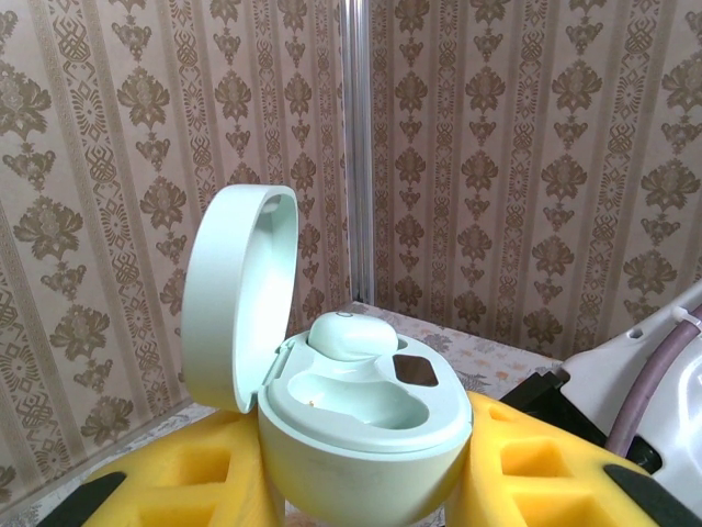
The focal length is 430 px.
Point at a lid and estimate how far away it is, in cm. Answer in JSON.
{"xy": [239, 279], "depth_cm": 5.7}
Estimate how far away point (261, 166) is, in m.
0.716
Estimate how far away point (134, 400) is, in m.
0.607
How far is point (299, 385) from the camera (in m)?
0.079
